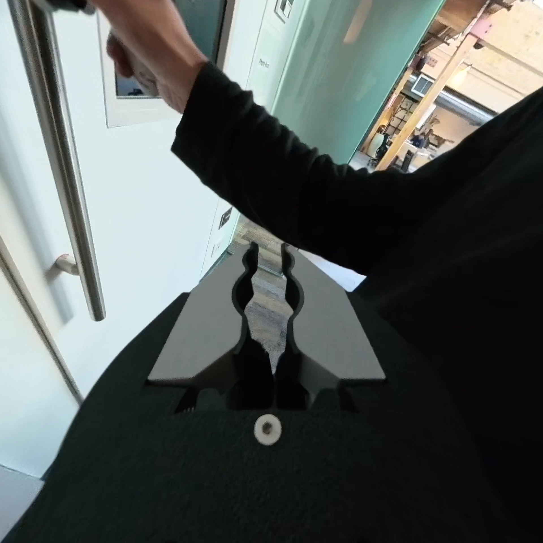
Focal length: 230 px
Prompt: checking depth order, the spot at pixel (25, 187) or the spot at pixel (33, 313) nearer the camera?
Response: The spot at pixel (25, 187) is closest.

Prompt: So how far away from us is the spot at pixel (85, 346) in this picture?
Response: Estimated at 67.7 centimetres.

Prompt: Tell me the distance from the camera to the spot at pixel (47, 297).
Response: Looks like 46.9 centimetres.

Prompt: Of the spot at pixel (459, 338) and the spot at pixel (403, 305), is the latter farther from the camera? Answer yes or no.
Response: Yes.

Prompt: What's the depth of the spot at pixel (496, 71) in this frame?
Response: I'd estimate 419.2 centimetres.

